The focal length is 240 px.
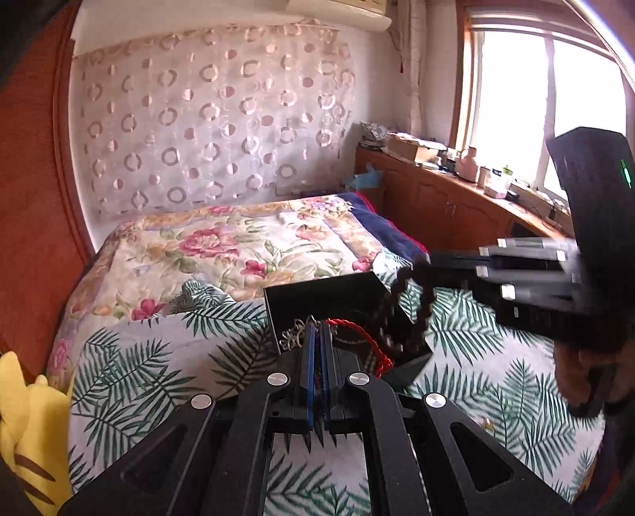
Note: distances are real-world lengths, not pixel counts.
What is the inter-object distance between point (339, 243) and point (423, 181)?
0.904 meters

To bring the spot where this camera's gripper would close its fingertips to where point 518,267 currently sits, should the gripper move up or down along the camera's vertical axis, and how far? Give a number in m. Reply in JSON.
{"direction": "up", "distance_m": 0.037}

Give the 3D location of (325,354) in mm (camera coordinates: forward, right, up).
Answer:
(98, 4, -35)

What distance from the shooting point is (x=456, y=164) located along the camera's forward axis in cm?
144.0

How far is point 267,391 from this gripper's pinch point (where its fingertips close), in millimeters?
61

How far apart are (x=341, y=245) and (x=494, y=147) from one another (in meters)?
1.498

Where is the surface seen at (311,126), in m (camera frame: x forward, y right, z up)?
(1.756, -0.048, 1.180)

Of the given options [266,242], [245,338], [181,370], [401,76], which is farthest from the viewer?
[401,76]

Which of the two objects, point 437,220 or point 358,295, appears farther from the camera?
point 437,220

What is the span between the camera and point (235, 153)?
1.678 metres

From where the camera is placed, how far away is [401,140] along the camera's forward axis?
1.533 m

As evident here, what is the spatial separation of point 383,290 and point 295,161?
189.5cm

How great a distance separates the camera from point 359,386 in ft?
0.242

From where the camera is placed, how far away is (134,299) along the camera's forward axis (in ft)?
2.038

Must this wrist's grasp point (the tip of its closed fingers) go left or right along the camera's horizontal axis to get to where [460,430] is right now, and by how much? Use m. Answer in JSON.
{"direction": "right", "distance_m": 0.043}

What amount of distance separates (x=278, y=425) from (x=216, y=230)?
3.690 ft

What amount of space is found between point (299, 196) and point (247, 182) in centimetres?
48.4

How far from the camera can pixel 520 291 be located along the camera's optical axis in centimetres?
8.0

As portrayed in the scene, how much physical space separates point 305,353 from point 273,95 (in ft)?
6.552

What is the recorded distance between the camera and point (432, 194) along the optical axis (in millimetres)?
1420

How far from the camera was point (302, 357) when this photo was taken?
0.307ft

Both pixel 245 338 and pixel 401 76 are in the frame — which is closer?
pixel 245 338

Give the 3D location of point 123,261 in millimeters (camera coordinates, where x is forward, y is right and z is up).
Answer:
(750, -776, 36)

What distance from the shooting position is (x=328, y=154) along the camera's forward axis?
6.386 feet

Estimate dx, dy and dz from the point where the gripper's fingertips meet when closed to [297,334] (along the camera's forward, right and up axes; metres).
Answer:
(0.123, -0.021, -0.033)

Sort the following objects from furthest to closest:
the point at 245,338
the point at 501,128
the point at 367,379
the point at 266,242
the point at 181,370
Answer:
the point at 501,128, the point at 266,242, the point at 245,338, the point at 181,370, the point at 367,379

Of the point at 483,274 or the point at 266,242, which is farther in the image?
the point at 266,242
